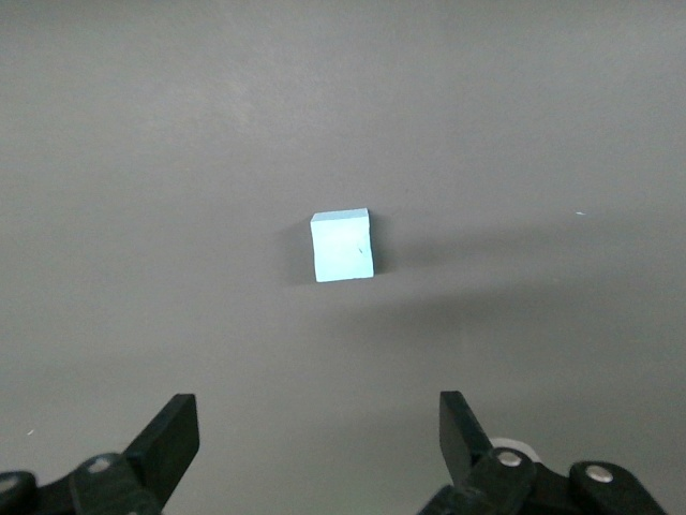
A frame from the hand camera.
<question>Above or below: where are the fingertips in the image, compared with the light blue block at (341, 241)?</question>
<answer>Below.</answer>
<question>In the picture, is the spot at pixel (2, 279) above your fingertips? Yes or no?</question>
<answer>Yes.</answer>
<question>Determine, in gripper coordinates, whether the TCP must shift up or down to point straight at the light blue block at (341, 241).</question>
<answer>Up.</answer>
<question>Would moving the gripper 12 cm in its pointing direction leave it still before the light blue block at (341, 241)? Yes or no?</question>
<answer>Yes.</answer>
